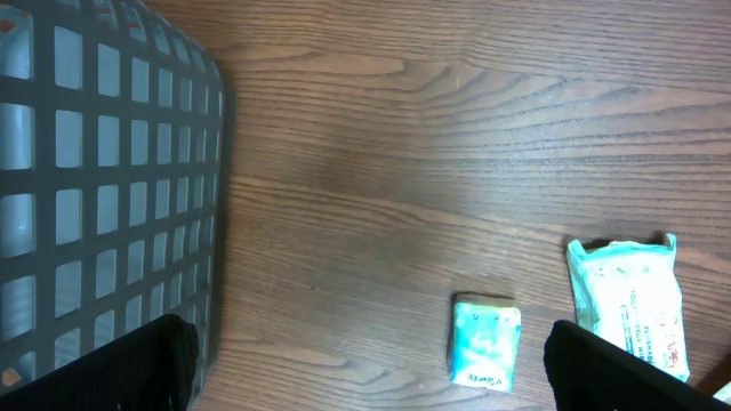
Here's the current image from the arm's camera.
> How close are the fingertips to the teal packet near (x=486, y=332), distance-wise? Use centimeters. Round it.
24 centimetres.
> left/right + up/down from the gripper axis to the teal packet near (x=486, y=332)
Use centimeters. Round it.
Right by 10 centimetres, then down by 16 centimetres.
